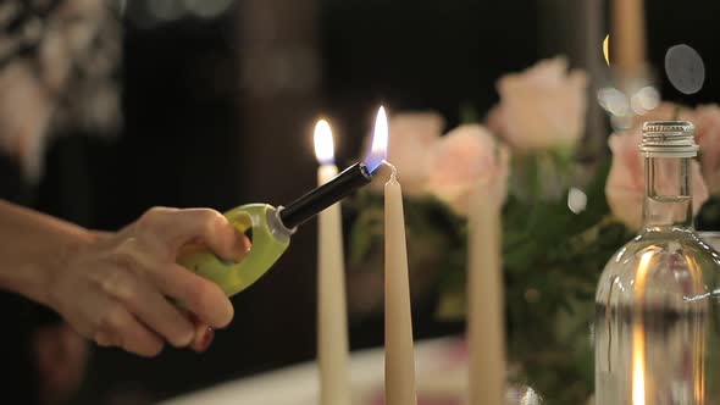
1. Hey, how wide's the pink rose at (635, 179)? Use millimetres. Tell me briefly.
The pink rose at (635, 179): about 69 millimeters.
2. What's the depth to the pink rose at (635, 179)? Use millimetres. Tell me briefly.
The depth is 1111 millimeters.
